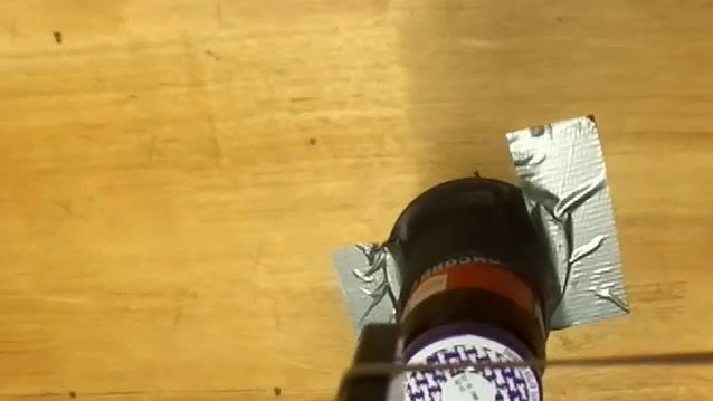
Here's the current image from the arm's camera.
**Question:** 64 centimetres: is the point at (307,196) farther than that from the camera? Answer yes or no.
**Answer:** no

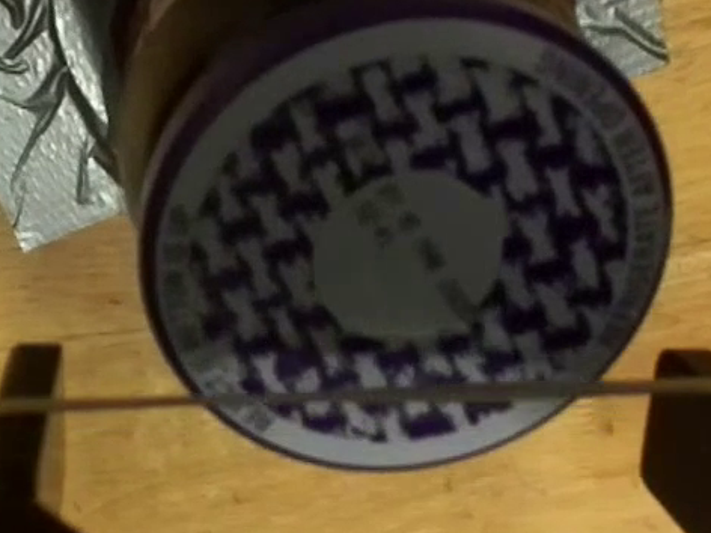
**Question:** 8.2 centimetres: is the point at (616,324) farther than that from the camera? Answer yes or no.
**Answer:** yes

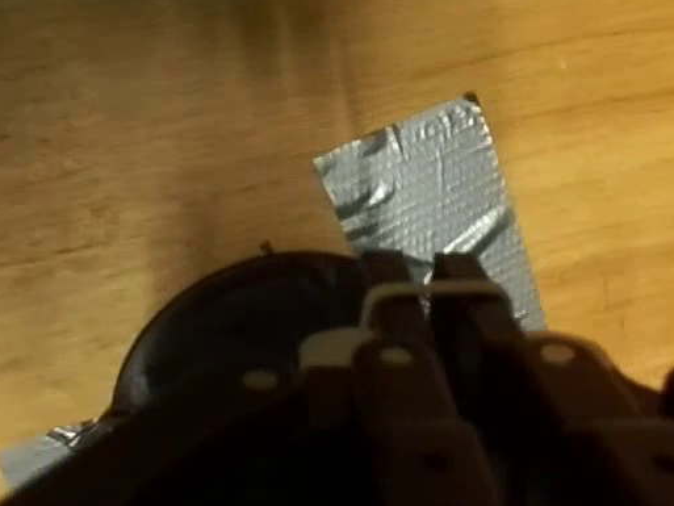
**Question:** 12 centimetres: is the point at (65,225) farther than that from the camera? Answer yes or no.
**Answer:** yes

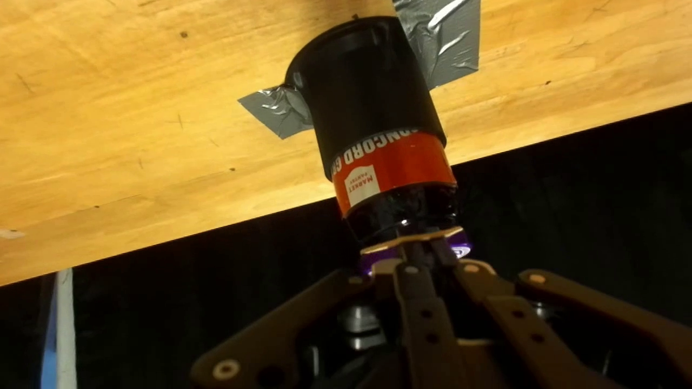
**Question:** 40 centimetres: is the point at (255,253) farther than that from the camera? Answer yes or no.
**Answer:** yes

